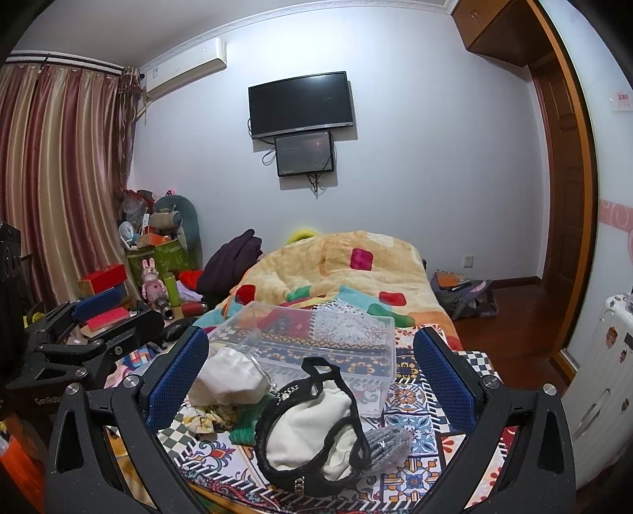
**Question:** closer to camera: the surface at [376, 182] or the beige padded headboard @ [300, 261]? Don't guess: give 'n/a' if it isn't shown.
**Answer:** n/a

**Question:** quick check: the surface at [372, 261] or the surface at [400, 191] closer to cam?
**Answer:** the surface at [372, 261]

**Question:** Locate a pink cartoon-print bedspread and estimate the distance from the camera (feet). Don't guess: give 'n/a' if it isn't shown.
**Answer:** n/a

**Question:** How long would a straight line from the backpack @ [463, 293] to the surface at [452, 109] be? Don't guess: give 'n/a' if it isn't shown.
**Answer:** approx. 4.3 ft

